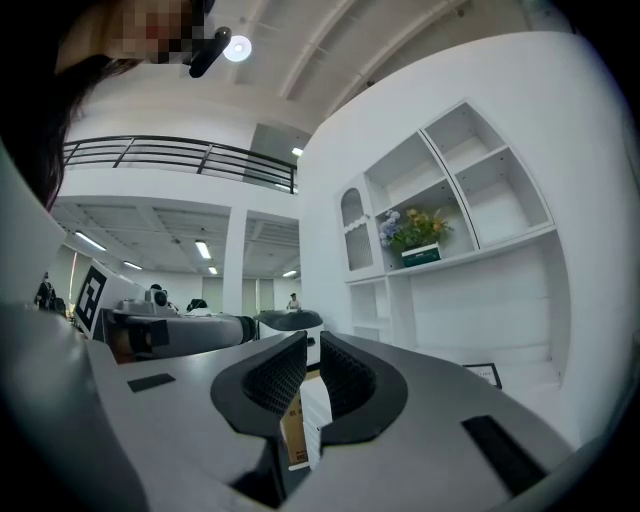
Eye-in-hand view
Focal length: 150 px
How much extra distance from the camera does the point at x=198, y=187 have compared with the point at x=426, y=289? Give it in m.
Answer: 0.89
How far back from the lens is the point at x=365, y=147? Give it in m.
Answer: 1.19
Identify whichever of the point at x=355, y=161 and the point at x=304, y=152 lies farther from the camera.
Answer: point at x=304, y=152
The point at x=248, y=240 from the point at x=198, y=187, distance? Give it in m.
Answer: 1.59
